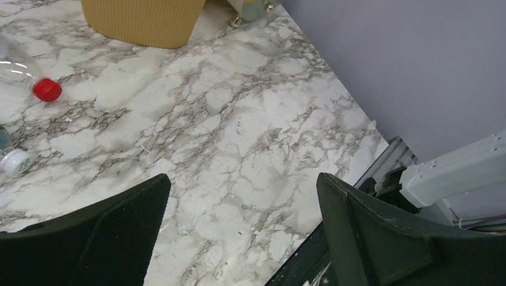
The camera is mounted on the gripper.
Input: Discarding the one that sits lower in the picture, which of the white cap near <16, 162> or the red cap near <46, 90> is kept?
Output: the red cap
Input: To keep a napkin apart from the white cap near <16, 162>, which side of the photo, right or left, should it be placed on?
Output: right
